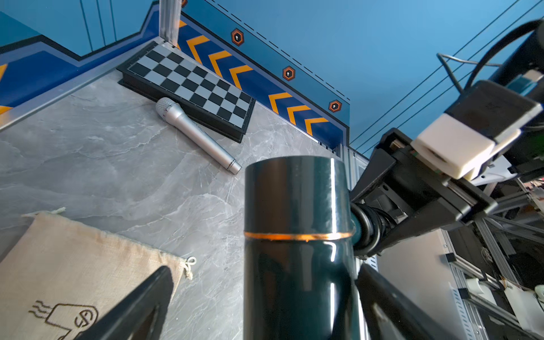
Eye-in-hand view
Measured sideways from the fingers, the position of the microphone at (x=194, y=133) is 16.4 cm left.
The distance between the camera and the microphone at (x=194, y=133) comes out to 43.9 cm.
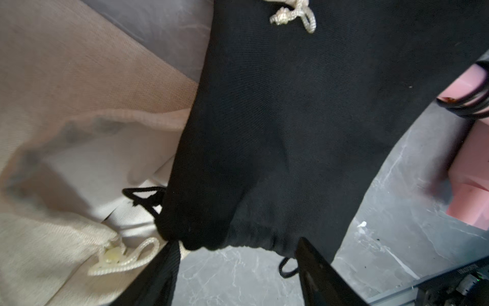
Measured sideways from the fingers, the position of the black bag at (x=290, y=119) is 4.1 cm right.
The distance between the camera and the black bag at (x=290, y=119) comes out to 13.8 cm.
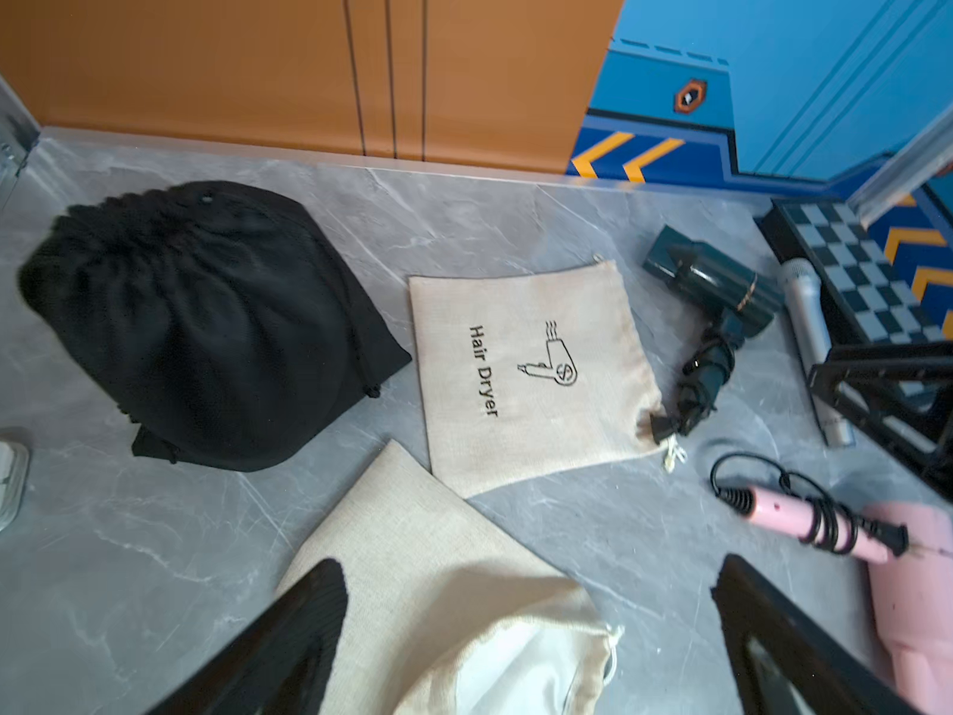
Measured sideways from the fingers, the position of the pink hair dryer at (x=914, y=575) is 33.6 cm right.
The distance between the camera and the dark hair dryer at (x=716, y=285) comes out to 46.1 cm.
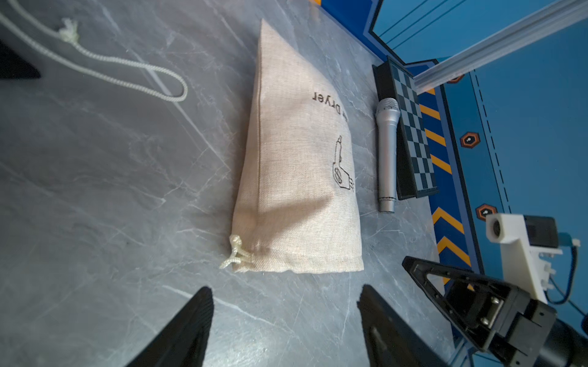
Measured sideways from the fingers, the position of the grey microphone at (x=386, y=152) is 20.1 cm right.
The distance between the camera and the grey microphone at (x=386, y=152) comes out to 41.9 cm.
